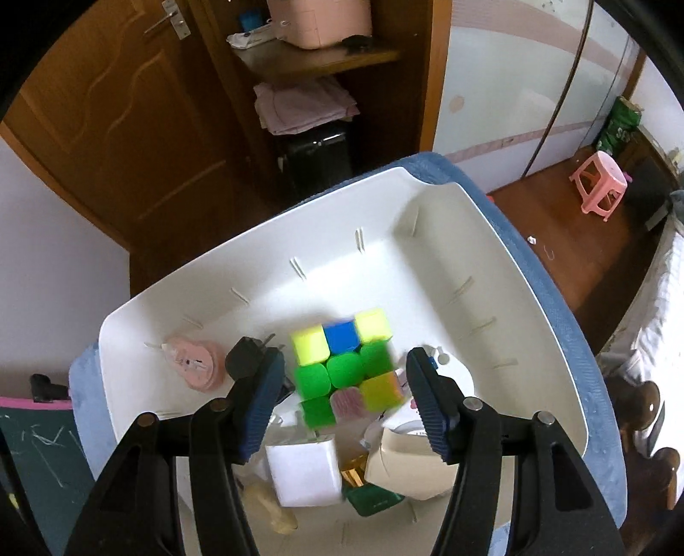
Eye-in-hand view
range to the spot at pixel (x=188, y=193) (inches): 40
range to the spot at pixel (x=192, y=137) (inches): 31
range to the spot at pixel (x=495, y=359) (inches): 7
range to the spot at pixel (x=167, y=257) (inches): 42
